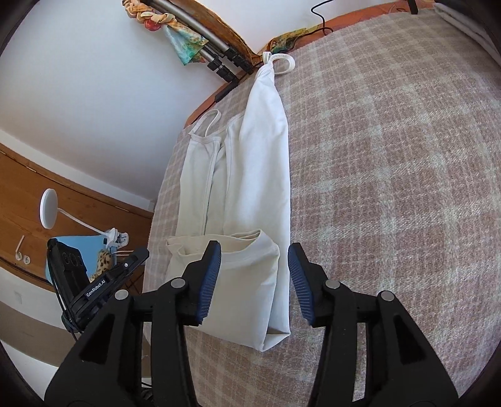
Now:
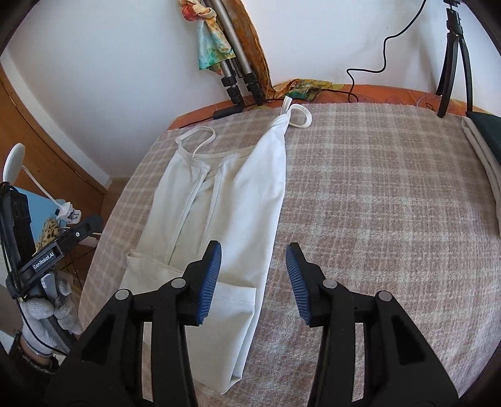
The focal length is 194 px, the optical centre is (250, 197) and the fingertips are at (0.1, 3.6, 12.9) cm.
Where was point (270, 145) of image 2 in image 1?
[261, 93]
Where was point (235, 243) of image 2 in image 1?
[254, 187]
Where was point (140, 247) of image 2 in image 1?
[178, 233]
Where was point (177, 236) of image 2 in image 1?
[207, 207]
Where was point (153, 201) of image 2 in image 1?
[180, 189]
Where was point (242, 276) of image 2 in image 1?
[266, 215]
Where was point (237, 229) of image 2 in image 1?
[252, 174]
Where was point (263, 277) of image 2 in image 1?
[286, 209]
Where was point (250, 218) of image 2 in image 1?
[261, 161]
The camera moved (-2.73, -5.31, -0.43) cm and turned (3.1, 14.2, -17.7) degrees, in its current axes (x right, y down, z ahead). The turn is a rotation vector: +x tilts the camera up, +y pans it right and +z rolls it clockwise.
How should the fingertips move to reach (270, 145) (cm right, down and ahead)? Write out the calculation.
Match in image 1: (261, 93)
Lens distortion: too large to triangulate
Depth by eye ≈ 22.6 cm
Right of the camera = (x − centre x) × depth ÷ focal length = (270 − 250) × 22.6 ÷ 194 = 2.3 cm
Down from the camera = (y − centre y) × depth ÷ focal length = (145 − 197) × 22.6 ÷ 194 = -6.1 cm
From the fingertips = (right, down, depth) − fingertips = (2.3, -6.1, 22.6) − (0.1, 3.6, 12.9) = (2.2, -9.7, 9.7) cm
Between the fingers? no
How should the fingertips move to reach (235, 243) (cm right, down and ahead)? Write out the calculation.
Match in image 1: (254, 187)
Lens distortion: small
Corrected for the turn = (254, 187) rotated by (-3.1, -14.2, 17.7) degrees = (207, 191)
Parallax in y = 191 − 243 = -52 px
Pixels from centre = 191 − 197 = -6 px
Depth = (focal length × move down − pixels from centre × move ahead) ÷ parallax = (194 × (-5.31) − (-6) × (-0.43)) ÷ (-52) = (-1030.14 − 2.58) ÷ (-52) = -1032.72 ÷ (-52) = 19.9 cm
Right of the camera = (x − centre x) × depth ÷ focal length = (235 − 250) × 19.9 ÷ 194 = -1.5 cm
Down from the camera = (y − centre y) × depth ÷ focal length = (243 − 197) × 19.9 ÷ 194 = 4.7 cm
From the fingertips = (right, down, depth) − fingertips = (-1.5, 4.7, 19.9) − (0.1, 3.6, 12.9) = (-1.6, 1.1, 7.0) cm
Between the fingers? no
